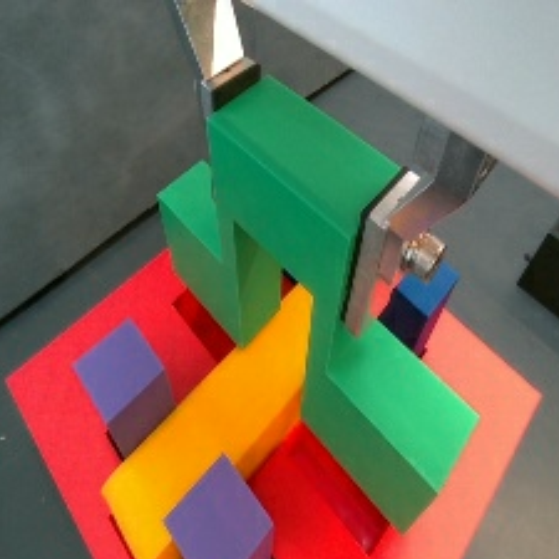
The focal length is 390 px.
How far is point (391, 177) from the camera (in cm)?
12.2
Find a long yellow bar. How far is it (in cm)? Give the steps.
Location: (217, 436)
Edges: (182, 400), (260, 464)
Size in the image = sqrt((260 - 182)**2 + (464 - 400)**2) = 101 px
Physical size ~ 4.9 cm
Depth = focal length * physical size / size in the image = 390 * 4.9 / 101 = 18.9 cm
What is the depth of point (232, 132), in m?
0.134
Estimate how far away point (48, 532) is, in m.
0.242
